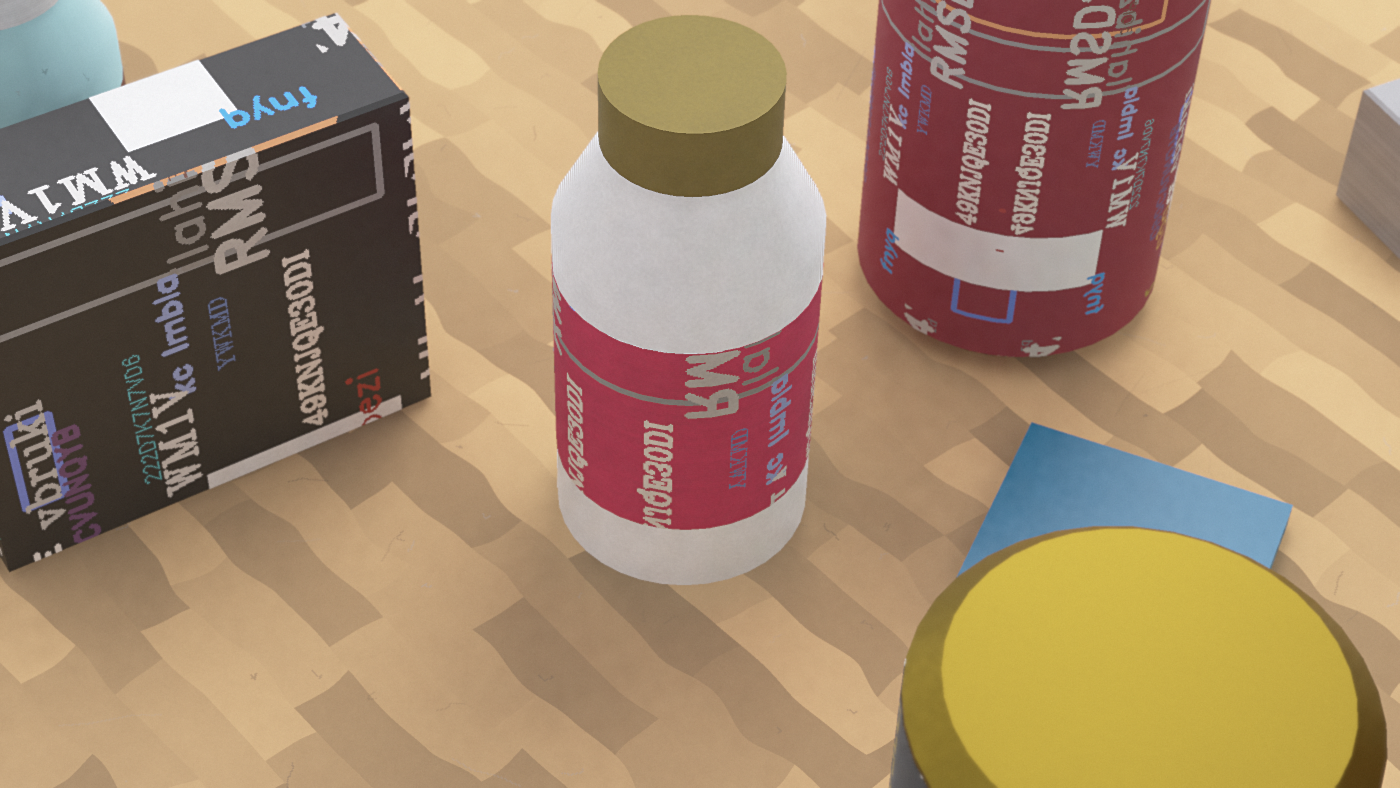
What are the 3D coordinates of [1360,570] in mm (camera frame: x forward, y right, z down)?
(472, 120, 32)

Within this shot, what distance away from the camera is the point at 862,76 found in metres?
0.569

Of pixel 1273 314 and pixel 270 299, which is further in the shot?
pixel 1273 314

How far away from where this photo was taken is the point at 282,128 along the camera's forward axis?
43.6cm

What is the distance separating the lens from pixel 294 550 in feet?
1.541

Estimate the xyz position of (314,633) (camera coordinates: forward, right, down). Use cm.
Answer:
(45.6, -6.8, 4.2)

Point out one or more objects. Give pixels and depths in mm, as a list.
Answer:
- bottle (686, 308): 417 mm

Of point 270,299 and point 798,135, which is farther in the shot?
point 798,135

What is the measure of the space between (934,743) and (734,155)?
150 mm

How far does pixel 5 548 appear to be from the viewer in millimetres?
459

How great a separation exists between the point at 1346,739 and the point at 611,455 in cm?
19.1

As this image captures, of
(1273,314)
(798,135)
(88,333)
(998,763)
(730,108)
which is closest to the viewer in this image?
(998,763)

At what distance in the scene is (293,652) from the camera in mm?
453

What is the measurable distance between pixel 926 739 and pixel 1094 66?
0.200 m

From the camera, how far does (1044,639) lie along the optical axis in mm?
287

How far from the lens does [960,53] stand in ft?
1.492

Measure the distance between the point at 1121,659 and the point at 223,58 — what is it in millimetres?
226

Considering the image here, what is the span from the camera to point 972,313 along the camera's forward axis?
1.621ft
